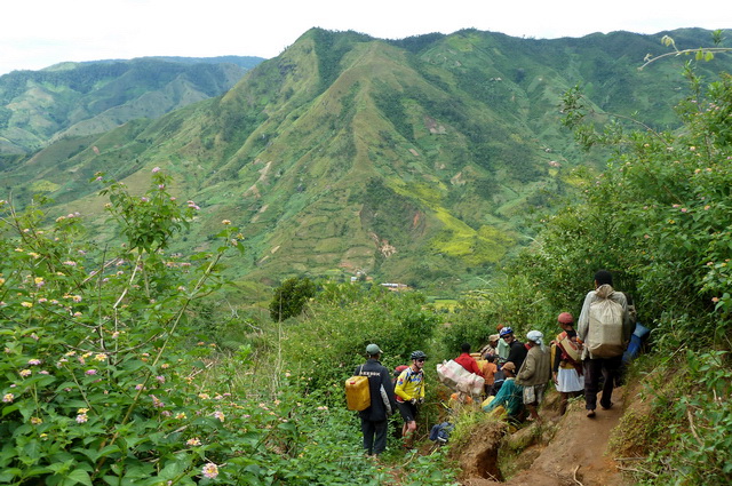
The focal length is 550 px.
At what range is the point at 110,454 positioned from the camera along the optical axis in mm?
3111

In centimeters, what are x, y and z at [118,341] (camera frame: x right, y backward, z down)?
(-161, -359, 64)

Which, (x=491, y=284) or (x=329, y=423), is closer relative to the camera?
(x=329, y=423)

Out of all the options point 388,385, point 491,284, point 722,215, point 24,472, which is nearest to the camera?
point 24,472

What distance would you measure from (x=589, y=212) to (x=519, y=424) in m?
3.37

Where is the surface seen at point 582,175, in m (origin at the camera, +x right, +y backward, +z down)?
(3.75, -9.52, -1.17)

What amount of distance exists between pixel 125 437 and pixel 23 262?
5.20ft

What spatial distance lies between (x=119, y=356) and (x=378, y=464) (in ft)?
9.25

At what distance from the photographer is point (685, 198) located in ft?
19.1

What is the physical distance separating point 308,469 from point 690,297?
13.5 feet

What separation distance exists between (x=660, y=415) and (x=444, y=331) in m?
9.70

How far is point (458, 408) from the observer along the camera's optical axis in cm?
832

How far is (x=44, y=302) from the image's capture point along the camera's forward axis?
3318mm

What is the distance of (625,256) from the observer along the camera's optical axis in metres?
7.44

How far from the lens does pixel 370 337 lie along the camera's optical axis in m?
11.7

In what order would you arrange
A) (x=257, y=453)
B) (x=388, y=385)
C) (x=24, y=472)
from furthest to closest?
(x=388, y=385) → (x=257, y=453) → (x=24, y=472)

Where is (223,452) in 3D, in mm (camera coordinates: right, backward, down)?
(-908, -3516, 1335)

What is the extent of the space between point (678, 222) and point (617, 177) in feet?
9.77

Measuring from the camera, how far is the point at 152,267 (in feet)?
13.4

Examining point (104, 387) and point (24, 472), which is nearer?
point (24, 472)

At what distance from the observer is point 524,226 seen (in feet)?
41.7

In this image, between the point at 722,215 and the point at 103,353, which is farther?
the point at 722,215

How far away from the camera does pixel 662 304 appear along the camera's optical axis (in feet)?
19.7
